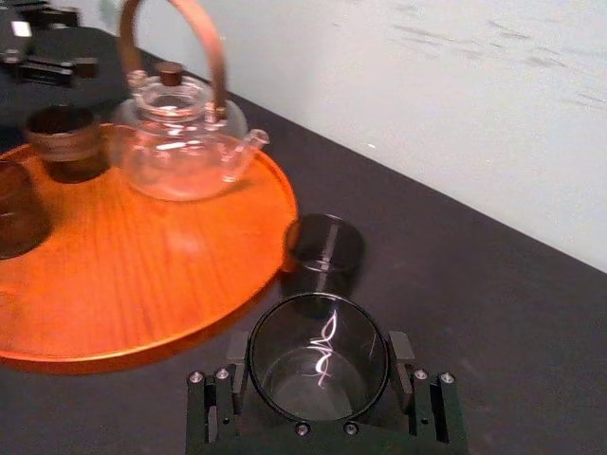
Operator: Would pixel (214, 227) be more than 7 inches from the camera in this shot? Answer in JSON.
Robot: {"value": true}
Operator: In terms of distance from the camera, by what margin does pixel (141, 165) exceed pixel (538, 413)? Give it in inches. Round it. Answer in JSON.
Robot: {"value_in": 4}
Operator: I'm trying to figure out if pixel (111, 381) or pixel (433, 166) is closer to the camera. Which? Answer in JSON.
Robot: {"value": "pixel (111, 381)"}
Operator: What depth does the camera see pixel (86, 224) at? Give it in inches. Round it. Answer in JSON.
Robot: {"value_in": 14}
